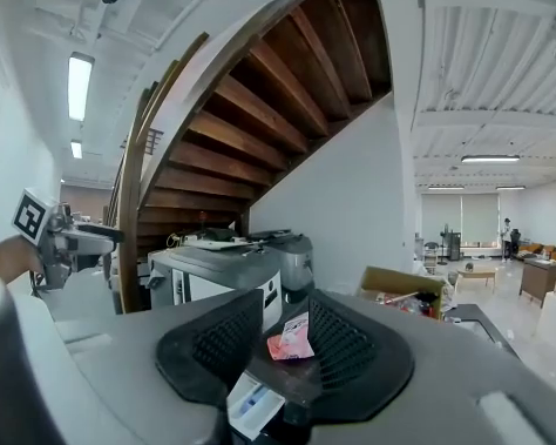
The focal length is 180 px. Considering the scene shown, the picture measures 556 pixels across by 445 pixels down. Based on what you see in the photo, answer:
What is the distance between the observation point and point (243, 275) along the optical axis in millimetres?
753

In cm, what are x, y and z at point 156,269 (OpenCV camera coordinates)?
(-62.7, 25.1, 82.0)

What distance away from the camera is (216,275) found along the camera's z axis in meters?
0.715

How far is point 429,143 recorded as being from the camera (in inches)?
88.62

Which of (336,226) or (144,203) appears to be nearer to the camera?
(144,203)

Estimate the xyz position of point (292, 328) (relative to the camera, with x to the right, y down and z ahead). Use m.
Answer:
(0.043, 0.334, 0.521)

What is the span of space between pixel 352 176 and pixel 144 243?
2.304 metres

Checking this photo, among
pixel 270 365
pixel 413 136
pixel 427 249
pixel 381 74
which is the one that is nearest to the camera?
pixel 270 365

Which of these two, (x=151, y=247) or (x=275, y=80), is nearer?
(x=275, y=80)

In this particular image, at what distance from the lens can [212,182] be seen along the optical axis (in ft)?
5.244

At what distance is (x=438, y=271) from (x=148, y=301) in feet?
19.115

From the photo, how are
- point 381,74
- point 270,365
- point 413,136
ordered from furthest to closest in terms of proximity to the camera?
point 413,136
point 381,74
point 270,365

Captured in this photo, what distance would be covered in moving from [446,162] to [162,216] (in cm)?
498.2

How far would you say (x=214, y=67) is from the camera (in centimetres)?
70.7

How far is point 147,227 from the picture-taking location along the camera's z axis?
1.638 meters

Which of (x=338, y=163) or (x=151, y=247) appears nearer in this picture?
(x=338, y=163)

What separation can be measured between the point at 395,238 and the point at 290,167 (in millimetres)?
1272

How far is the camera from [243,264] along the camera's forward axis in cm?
79.0

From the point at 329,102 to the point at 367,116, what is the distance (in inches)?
18.46

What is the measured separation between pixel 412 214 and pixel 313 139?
1392mm

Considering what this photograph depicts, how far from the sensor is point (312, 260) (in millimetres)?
1630

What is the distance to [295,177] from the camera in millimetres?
1853

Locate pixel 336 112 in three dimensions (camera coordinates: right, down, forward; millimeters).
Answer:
(525, -1000, 1383)
